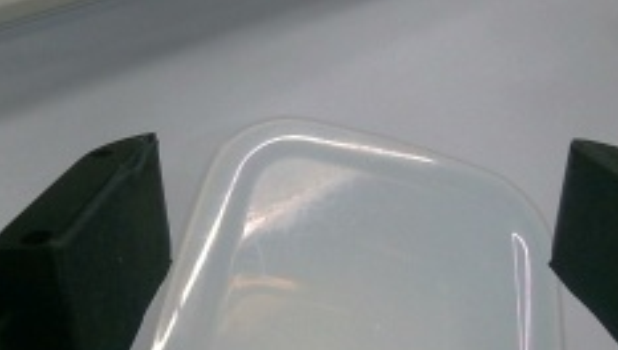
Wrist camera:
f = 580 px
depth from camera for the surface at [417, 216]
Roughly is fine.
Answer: I'd estimate 25 centimetres.
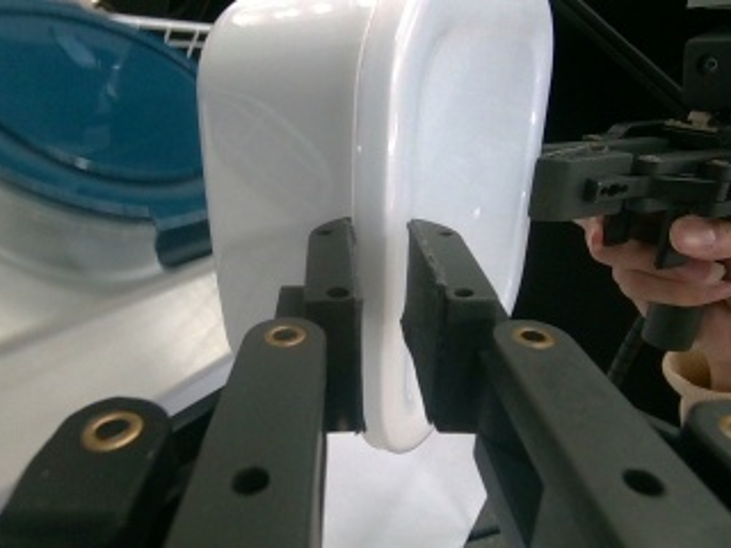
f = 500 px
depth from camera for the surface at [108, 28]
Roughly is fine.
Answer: I'd estimate 26 centimetres.
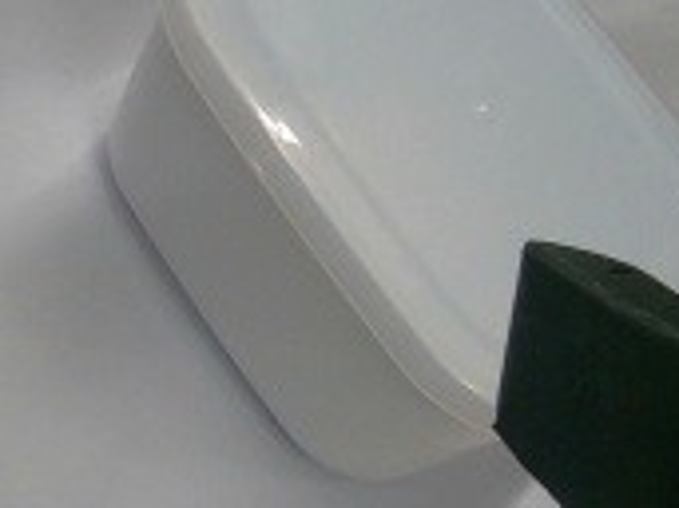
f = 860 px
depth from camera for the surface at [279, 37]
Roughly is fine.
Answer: I'd estimate 17 centimetres.
